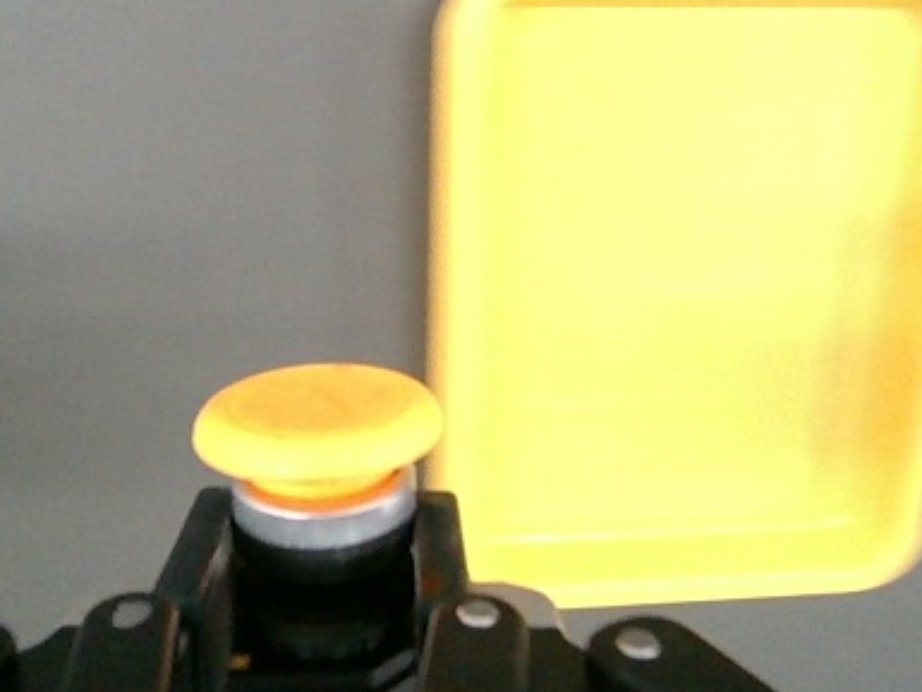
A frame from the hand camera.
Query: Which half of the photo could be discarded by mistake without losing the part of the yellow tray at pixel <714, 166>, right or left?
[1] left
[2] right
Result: 1
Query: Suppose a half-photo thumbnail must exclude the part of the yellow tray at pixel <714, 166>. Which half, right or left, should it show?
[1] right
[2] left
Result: 2
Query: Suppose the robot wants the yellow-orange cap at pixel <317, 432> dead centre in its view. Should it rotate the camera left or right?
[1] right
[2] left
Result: 2
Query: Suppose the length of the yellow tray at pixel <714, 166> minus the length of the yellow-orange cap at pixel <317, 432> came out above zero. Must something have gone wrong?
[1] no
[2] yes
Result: 1
